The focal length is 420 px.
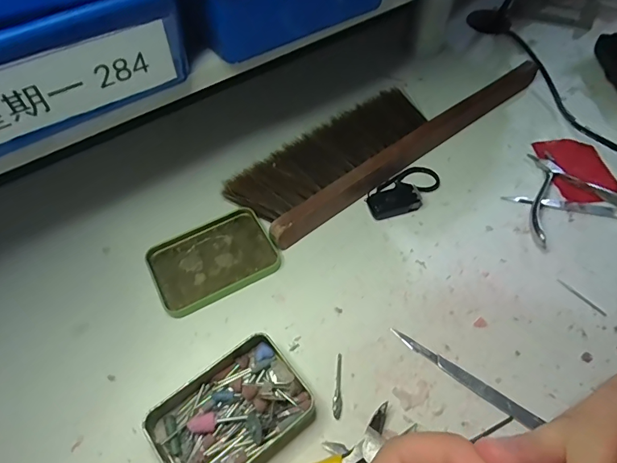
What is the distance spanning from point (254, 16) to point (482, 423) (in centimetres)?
30.2

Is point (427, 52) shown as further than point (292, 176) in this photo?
Yes

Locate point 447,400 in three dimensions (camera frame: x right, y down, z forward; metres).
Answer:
(0.096, 0.117, 0.291)

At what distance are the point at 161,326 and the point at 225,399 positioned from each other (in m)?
0.08

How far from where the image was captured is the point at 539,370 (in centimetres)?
29.9

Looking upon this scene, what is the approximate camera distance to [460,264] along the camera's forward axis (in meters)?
0.35

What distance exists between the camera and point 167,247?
370 mm

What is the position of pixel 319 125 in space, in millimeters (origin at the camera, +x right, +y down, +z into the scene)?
(12, -108, 432)

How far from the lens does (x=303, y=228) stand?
362 millimetres

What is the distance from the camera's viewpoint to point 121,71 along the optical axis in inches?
9.53

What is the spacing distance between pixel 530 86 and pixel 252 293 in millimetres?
404

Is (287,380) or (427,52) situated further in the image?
(427,52)

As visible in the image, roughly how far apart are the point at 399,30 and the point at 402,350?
38.3 centimetres

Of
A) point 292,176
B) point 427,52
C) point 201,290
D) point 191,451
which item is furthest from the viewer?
point 427,52

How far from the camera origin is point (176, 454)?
27.1cm

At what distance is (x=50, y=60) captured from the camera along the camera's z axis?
0.22 m

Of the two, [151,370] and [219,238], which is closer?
[151,370]

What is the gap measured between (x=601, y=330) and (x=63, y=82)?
1.294 ft

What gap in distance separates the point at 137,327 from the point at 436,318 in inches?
9.08

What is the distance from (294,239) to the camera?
1.194ft

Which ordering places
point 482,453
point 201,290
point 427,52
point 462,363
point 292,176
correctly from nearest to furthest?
point 482,453 → point 462,363 → point 201,290 → point 292,176 → point 427,52

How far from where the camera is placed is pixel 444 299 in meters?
0.34

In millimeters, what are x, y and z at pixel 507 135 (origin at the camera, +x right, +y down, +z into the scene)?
(213, -102, 446)
